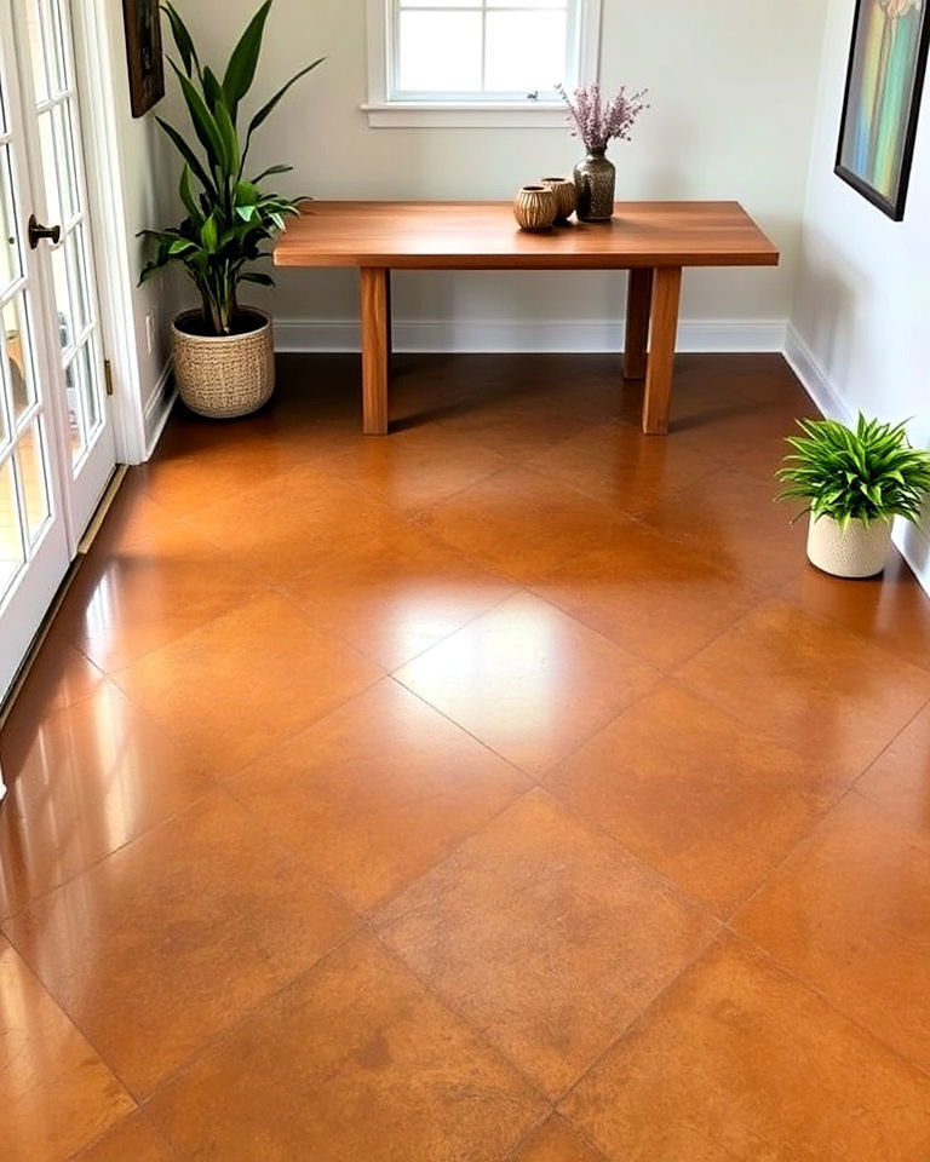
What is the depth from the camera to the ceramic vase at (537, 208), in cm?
415.2
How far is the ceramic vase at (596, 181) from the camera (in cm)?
430.1
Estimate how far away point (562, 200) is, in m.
4.246
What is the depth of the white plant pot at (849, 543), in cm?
340.6
